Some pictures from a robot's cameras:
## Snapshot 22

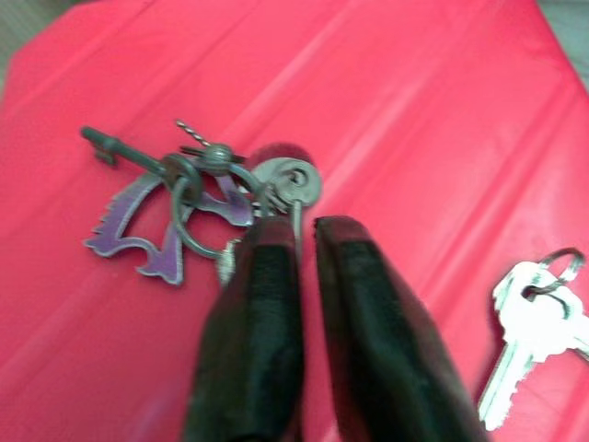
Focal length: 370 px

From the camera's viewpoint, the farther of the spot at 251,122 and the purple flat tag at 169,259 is the spot at 251,122.
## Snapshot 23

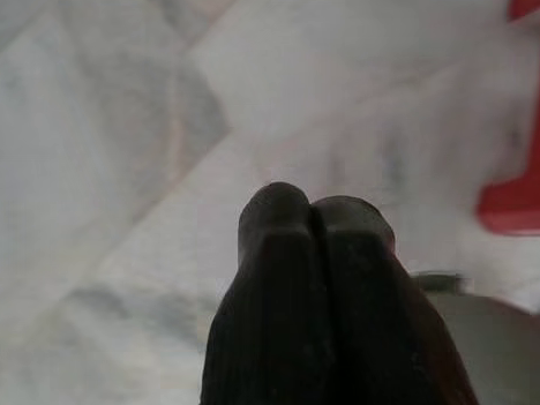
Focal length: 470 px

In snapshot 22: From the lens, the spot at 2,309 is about 13cm away.
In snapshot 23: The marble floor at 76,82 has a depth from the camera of 67cm.
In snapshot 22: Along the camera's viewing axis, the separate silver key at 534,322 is 11cm out.
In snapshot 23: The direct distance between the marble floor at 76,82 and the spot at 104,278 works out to 28cm.
